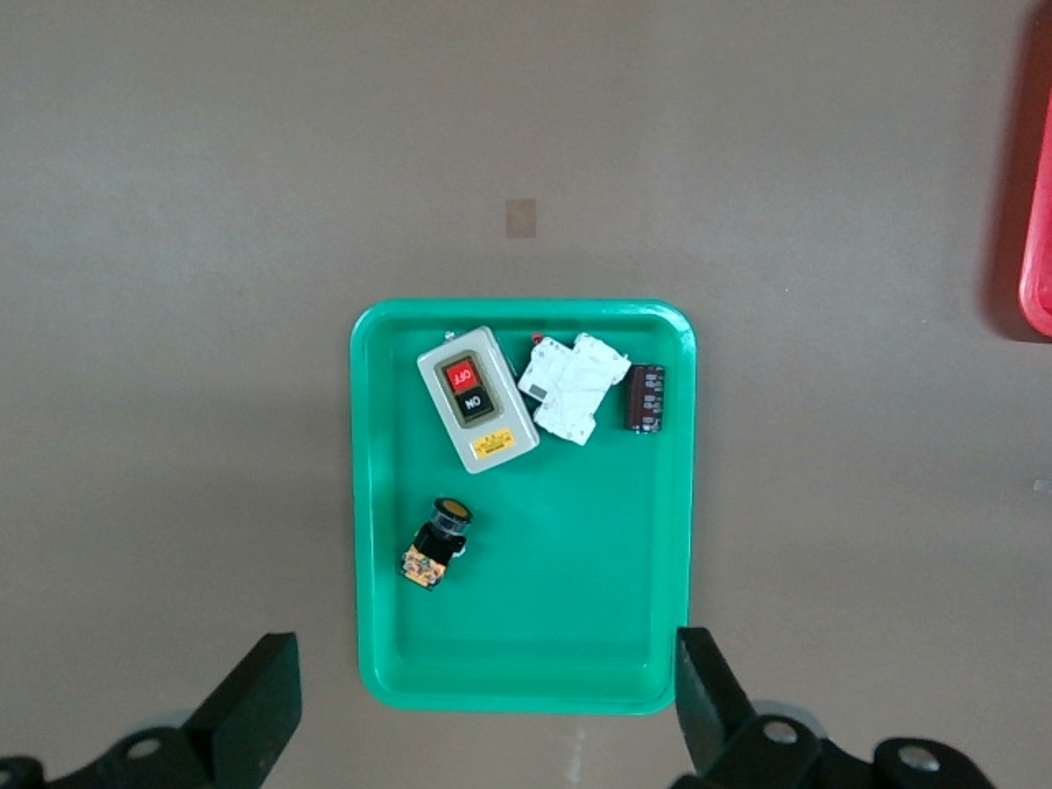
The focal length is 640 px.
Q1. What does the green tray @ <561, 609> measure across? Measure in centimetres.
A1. 26.1 cm

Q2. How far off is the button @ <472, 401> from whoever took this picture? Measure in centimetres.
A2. 46.1 cm

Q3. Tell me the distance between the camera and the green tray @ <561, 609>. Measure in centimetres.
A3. 53.0 cm

